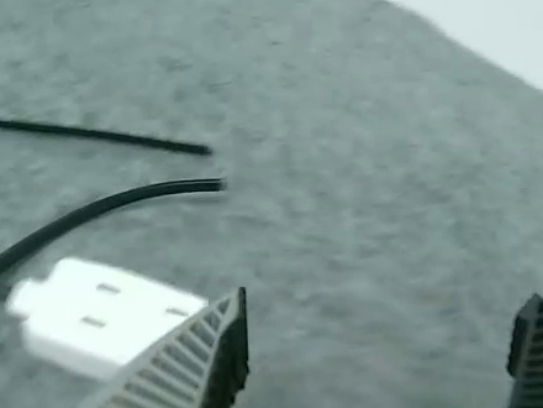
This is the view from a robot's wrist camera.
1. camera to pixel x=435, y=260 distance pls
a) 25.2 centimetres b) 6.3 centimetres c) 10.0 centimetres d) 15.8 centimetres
a)
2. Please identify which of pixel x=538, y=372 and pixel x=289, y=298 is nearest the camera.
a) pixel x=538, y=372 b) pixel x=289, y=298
a)
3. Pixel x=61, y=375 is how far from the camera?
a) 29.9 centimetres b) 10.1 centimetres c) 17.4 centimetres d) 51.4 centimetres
c)
